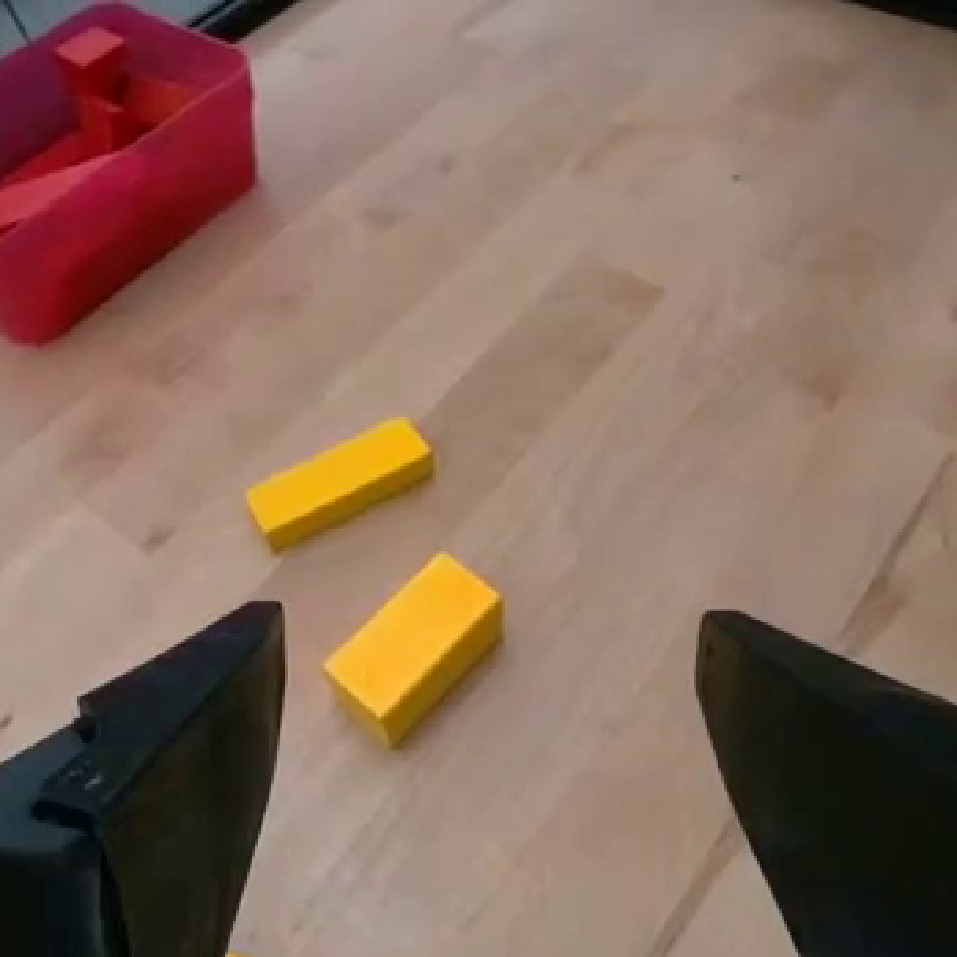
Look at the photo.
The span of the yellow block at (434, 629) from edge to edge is 3.5 cm.
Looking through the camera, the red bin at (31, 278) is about 41.1 cm away.
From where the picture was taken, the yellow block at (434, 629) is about 30.3 cm away.
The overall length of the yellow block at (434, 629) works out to 6.2 cm.
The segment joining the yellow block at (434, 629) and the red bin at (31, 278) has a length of 25.9 cm.
